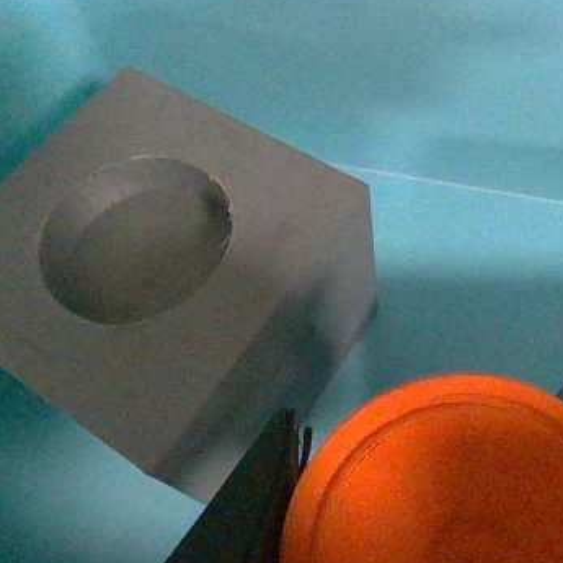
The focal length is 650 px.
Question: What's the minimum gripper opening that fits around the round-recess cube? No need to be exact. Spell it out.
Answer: one hundred seventeen millimetres

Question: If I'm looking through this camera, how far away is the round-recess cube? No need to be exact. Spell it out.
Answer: one hundred seventy-six millimetres

